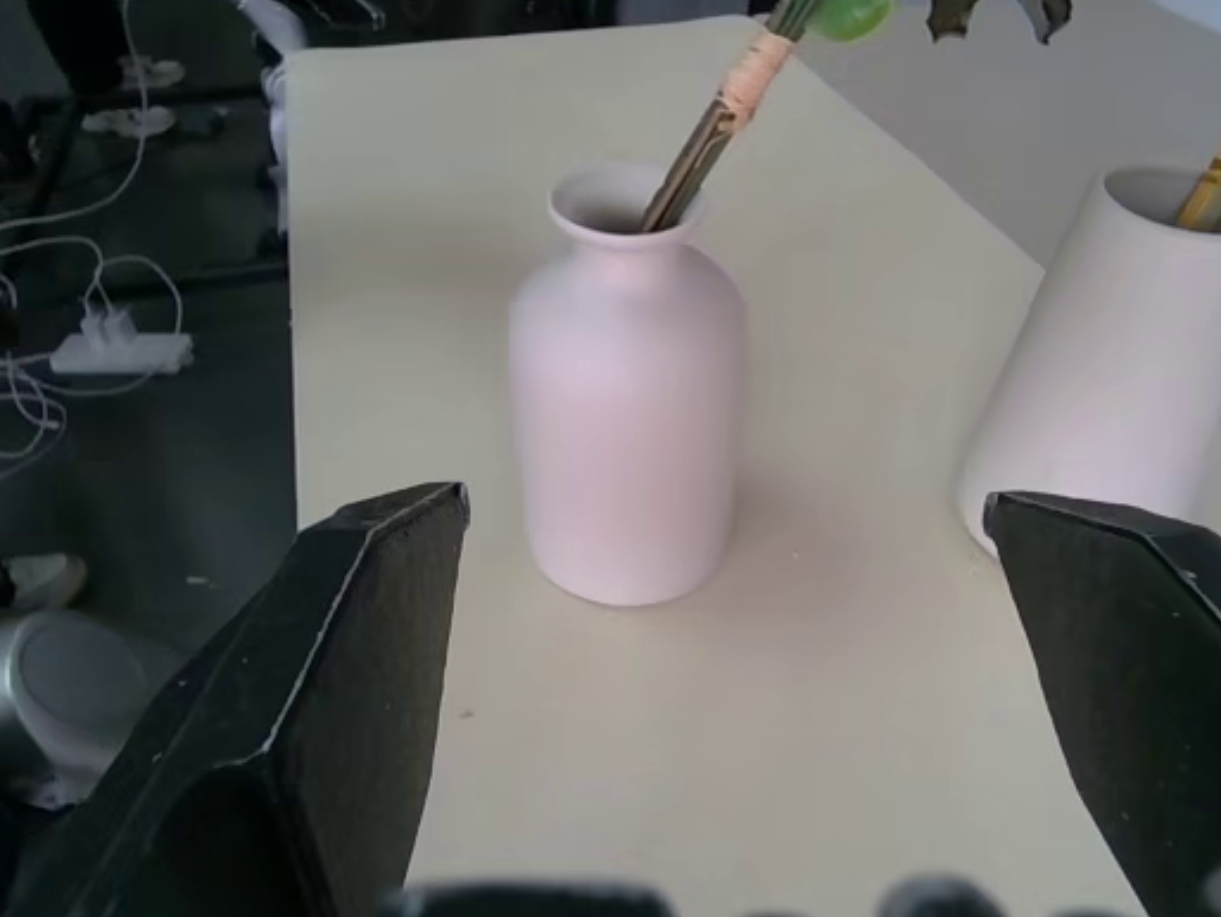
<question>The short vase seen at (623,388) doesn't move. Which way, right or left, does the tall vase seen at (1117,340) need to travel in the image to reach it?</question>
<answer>left</answer>
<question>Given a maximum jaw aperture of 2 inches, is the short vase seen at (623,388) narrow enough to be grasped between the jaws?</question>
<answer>no</answer>
